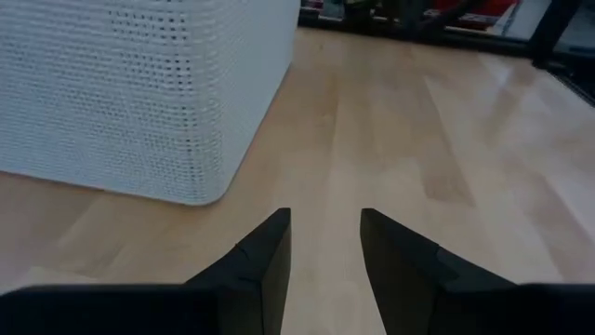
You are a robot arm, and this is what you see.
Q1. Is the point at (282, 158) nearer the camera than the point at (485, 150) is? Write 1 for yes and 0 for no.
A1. 1

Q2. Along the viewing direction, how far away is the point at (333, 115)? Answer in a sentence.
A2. In camera coordinates, the point at (333, 115) has a depth of 35.3 centimeters.

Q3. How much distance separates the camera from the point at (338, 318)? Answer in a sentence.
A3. The distance between the lens and the point at (338, 318) is 17.3 centimeters.

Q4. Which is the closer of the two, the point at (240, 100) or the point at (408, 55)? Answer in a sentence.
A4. Weighing the point at (240, 100) against the point at (408, 55) for camera distance, the nearer is the point at (240, 100).

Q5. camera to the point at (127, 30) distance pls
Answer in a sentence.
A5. The point at (127, 30) has a depth from the camera of 13.6 centimeters.

